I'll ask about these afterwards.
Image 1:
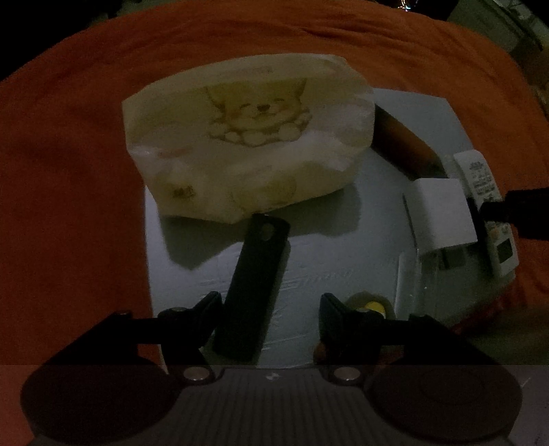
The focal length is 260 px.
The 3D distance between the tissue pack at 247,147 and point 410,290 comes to 15.7 centimetres.
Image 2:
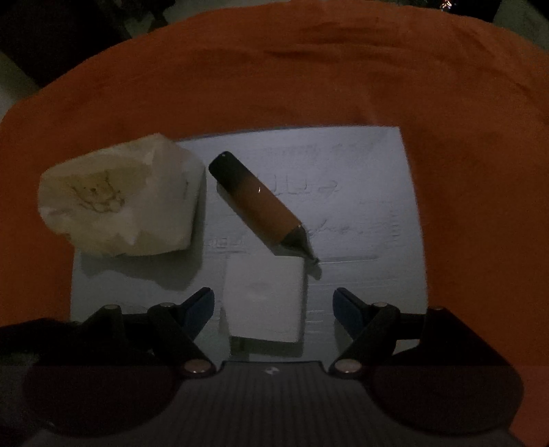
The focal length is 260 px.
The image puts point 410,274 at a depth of 18.9 centimetres.
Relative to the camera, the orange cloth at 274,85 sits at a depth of 29.5 centimetres.
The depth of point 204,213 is 21.8 centimetres.
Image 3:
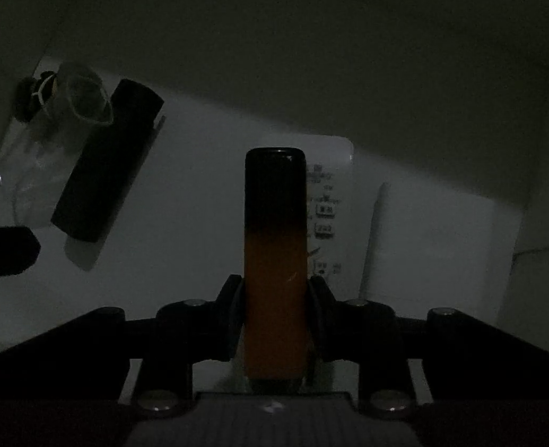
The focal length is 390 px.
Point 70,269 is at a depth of 24.3 centimetres.
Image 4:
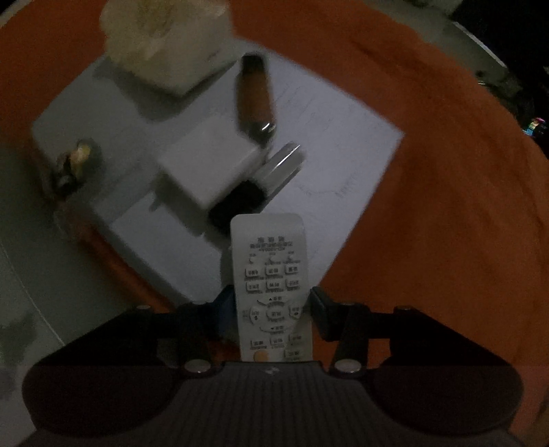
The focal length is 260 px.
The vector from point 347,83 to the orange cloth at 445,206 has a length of 19.8 centimetres.
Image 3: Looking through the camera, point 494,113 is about 19.7 centimetres away.
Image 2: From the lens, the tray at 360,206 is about 21.0 centimetres away.
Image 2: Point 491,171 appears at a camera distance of 21.8 centimetres.
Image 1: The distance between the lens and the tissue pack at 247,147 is 14.4 centimetres.
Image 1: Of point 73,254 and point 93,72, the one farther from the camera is point 93,72.
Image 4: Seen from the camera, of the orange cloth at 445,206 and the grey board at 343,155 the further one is the orange cloth.
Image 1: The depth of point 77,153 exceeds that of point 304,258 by 4.2 centimetres.
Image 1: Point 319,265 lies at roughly 17.8 centimetres from the camera.
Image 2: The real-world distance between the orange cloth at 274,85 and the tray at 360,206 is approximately 20.5 centimetres.
